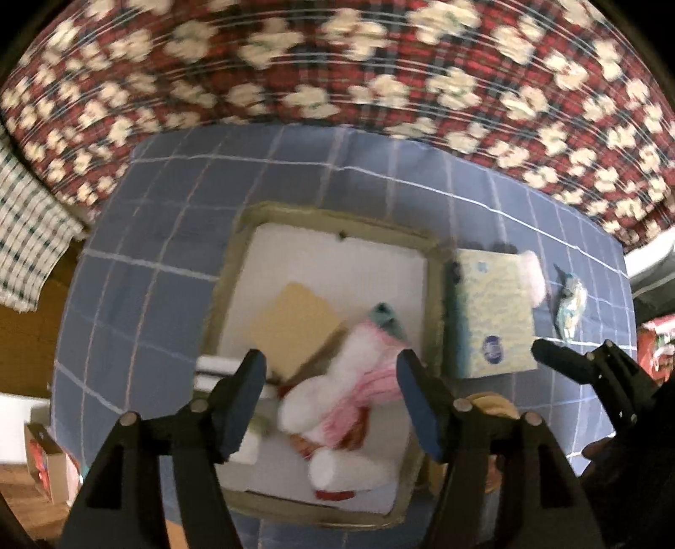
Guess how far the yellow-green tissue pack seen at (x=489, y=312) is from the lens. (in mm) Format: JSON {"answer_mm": 207}
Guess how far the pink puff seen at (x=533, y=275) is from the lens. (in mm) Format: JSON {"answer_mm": 243}
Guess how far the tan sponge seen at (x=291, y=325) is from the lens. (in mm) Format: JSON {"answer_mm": 189}
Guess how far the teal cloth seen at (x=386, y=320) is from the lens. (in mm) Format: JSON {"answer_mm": 212}
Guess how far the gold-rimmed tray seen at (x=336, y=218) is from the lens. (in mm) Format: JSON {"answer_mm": 246}
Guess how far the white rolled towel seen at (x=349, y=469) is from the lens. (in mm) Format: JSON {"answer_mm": 156}
